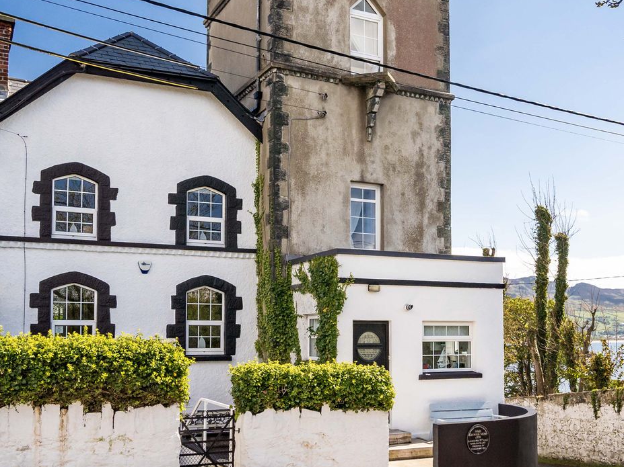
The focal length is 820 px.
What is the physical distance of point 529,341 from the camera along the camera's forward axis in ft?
86.5

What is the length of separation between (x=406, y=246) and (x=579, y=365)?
24.9 feet

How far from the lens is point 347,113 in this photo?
67.5ft

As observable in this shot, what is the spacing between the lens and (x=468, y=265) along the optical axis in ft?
62.8

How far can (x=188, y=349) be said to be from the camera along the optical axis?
62.7 ft

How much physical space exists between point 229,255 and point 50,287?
4.13m

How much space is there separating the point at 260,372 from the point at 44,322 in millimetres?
6864

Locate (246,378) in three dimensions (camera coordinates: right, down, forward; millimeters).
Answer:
(-1009, 2232, 12894)

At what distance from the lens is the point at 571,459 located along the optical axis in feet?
62.8

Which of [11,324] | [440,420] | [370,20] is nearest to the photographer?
[440,420]

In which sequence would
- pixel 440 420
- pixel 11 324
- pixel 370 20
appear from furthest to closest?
pixel 370 20 > pixel 11 324 > pixel 440 420

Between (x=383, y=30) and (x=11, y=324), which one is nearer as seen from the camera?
(x=11, y=324)

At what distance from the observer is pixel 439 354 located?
61.1ft

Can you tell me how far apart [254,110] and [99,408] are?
10336 millimetres

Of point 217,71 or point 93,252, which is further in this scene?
point 217,71

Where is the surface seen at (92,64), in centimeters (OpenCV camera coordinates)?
(-490, -378, 1835)

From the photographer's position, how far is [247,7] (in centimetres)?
2156

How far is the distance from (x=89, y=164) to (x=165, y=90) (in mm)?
2581

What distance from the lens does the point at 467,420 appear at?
14226 mm

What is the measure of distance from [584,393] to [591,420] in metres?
0.62

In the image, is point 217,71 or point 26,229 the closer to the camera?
point 26,229

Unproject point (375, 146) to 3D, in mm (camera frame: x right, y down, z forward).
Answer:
(1620, -2224, 20794)

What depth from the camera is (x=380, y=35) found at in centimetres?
2151
